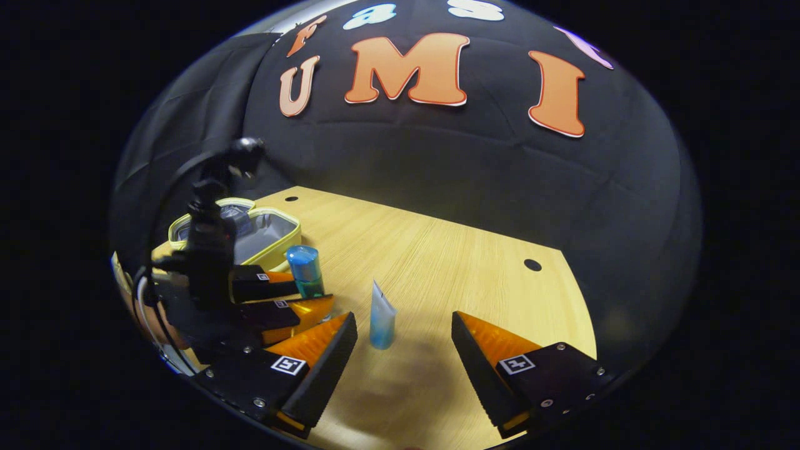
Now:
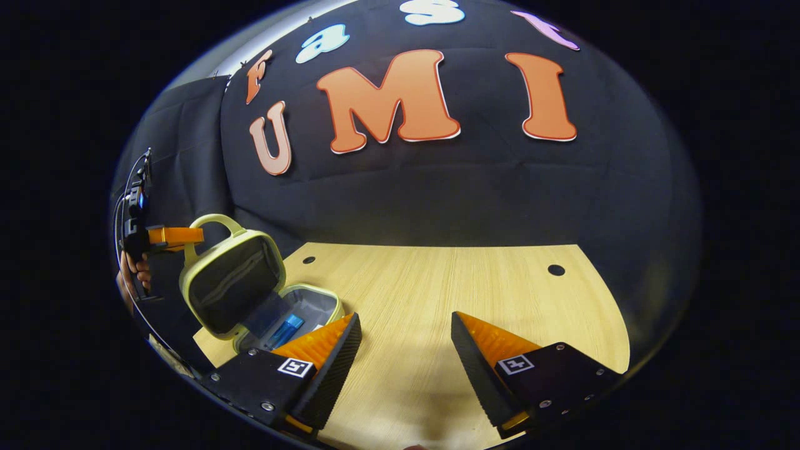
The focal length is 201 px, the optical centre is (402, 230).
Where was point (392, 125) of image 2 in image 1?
[405, 86]
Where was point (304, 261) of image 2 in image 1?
[286, 199]
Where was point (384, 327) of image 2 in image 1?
[334, 267]
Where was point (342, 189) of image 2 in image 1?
[344, 138]
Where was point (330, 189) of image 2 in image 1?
[333, 136]
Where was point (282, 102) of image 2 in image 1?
[318, 57]
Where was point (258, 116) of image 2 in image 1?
[292, 66]
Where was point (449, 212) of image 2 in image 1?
[437, 177]
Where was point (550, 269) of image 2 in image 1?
[526, 262]
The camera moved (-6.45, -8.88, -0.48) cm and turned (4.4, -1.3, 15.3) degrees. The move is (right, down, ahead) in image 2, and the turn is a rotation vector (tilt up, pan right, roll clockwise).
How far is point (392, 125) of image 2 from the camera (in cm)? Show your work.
Match in image 1: (405, 86)
Lens distortion: too large to triangulate
Depth ≈ 43.3 cm
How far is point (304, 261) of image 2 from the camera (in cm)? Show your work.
Match in image 1: (286, 199)
Lens distortion: too large to triangulate
Depth ≈ 68.9 cm
